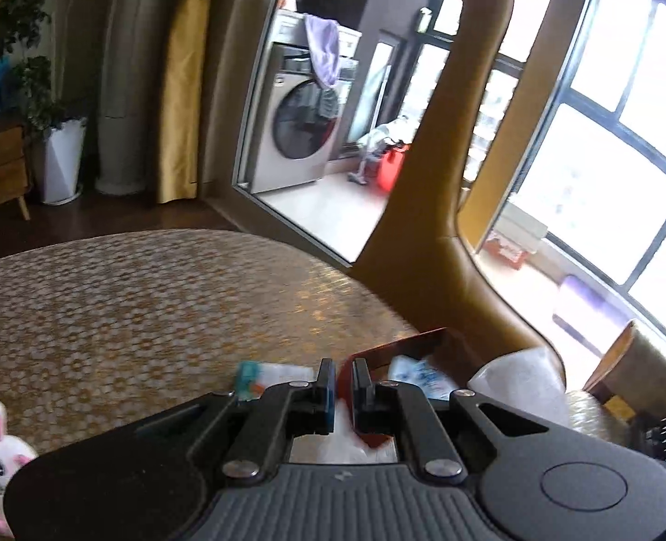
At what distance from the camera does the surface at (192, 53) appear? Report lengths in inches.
43.6
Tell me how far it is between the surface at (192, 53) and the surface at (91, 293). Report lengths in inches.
46.1
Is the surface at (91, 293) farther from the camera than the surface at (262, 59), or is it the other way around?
surface at (262, 59)
